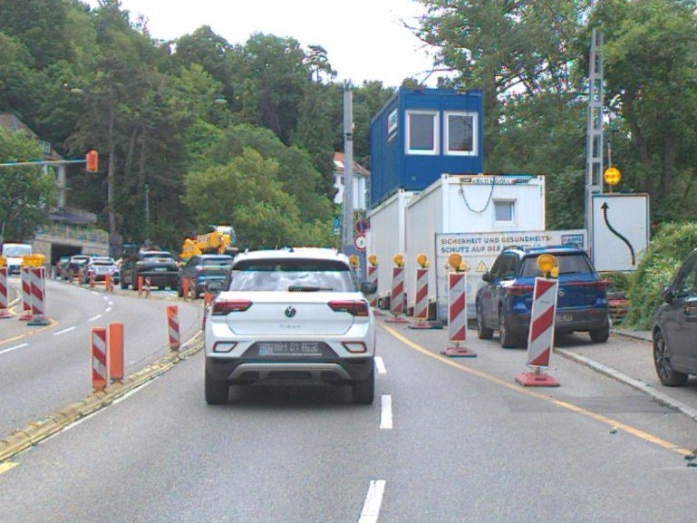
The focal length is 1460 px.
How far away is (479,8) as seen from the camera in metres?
43.1

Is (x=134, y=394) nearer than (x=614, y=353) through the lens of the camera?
Yes

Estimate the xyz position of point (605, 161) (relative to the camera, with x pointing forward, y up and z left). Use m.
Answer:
(36.11, 2.38, -6.39)

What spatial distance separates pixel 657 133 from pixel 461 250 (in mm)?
10534

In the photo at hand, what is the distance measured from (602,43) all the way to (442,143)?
6.81m

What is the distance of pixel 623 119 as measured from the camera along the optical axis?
4214 cm

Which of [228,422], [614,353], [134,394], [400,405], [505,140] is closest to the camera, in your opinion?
[228,422]

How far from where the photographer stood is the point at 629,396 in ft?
54.8

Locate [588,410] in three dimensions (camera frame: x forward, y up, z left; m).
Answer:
(14.72, -1.44, -2.43)

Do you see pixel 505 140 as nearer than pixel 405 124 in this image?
No

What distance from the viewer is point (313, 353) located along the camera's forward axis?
14388mm

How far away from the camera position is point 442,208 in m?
34.3

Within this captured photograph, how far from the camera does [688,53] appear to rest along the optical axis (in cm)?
3711

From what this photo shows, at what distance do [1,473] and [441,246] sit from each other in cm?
2174

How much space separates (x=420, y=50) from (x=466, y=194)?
67.2 ft

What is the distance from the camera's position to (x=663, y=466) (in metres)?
10.9

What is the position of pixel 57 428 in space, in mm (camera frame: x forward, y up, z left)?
(13032, -1388, 2531)

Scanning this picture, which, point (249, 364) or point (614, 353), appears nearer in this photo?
point (249, 364)

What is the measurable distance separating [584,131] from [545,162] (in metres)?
2.73

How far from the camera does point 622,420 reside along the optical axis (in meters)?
13.8

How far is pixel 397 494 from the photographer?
376 inches

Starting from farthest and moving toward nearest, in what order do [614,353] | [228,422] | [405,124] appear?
[405,124] > [614,353] > [228,422]

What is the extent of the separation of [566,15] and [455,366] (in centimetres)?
2052
